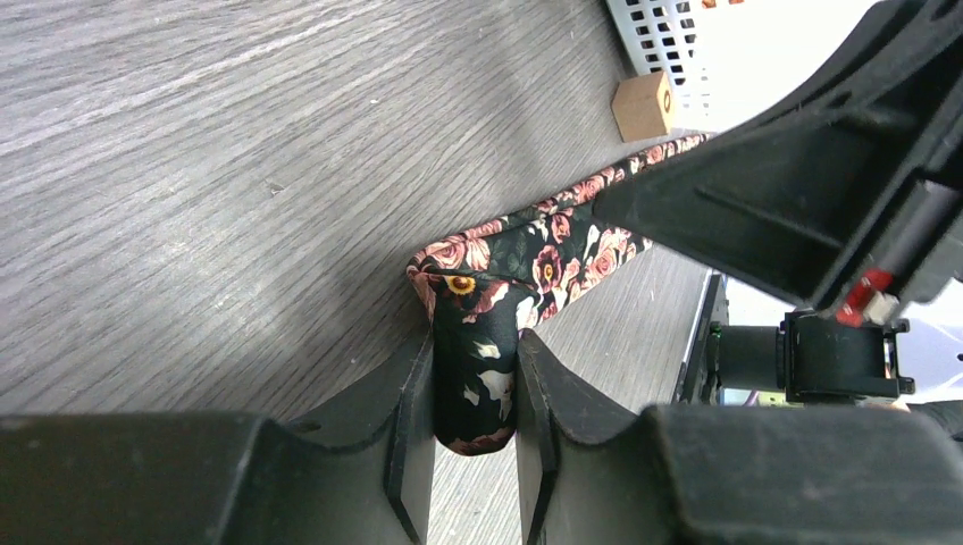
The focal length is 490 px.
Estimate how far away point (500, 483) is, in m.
0.197
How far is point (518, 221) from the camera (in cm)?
20.3
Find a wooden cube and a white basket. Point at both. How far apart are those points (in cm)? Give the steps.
Wooden cube: at (643, 105), depth ≈ 30.2 cm
White basket: at (656, 23), depth ≈ 28.9 cm
Offset across the image ≈ 4.4 cm
Depth offset = 30.2 - 28.9 = 1.3 cm
Distance = √(offset across the image² + depth offset²) = √(4.4² + 1.3²) = 4.6 cm
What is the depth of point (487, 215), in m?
0.197
